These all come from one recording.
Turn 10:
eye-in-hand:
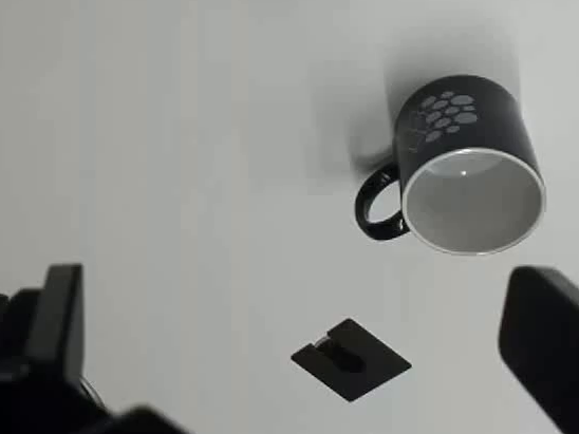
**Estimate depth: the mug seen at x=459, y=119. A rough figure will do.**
I'd say 0.51 m.

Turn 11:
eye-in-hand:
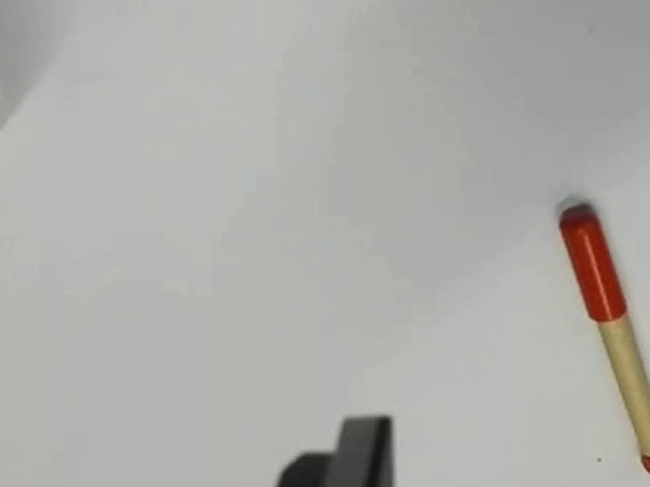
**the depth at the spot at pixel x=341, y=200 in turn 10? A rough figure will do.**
Estimated at 0.64 m.

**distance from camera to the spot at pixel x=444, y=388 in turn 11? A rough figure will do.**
Depth: 0.50 m.

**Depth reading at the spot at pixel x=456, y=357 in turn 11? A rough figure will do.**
The spot at pixel x=456, y=357 in turn 11 sits about 0.49 m away.

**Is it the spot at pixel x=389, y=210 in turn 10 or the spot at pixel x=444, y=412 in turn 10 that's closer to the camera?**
The spot at pixel x=389, y=210 in turn 10.

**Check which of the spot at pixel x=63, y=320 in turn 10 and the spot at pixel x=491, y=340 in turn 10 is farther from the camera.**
The spot at pixel x=491, y=340 in turn 10 is the more distant one.

